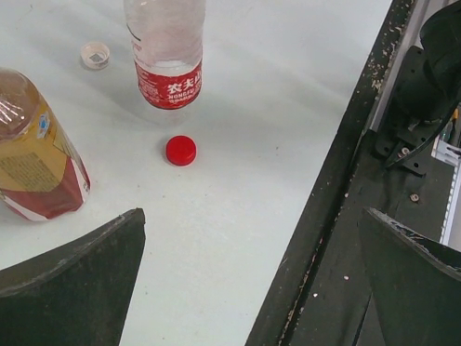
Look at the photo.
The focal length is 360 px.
Query: If the two objects were slid sideways until they lined up along the camera's line of sight, which would block the other from view, the red cap at (181,148) or the bottle at (14,147)?
Result: the bottle
Query: If this photo were rotated 180 degrees, which side of the red cap at (181,148) would the bottle at (14,147) be on: right or left?
Result: right
Query: In a nearest-first ordering of the bottle at (14,147) and the red cap at (181,148) by distance from the camera, would placing the red cap at (181,148) first be wrong or correct?
Result: wrong
Query: Swiping the bottle at (14,147) away from the gripper: left or right, from the camera's view?
Result: left
